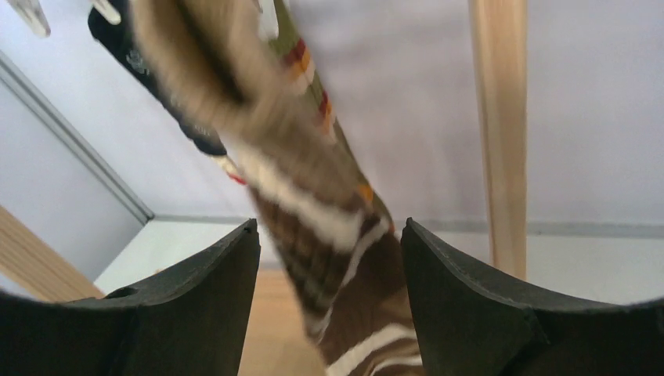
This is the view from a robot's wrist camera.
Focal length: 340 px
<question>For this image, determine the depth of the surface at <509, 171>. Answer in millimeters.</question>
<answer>149 mm</answer>
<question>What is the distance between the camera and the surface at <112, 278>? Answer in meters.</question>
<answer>0.704 m</answer>
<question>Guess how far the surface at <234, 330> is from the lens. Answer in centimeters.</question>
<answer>10.8 cm</answer>
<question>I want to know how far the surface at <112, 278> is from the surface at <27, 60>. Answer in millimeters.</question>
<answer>445 mm</answer>
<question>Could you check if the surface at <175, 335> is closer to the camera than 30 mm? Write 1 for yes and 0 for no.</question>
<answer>0</answer>
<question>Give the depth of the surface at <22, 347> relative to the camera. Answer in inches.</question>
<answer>1.5 in</answer>
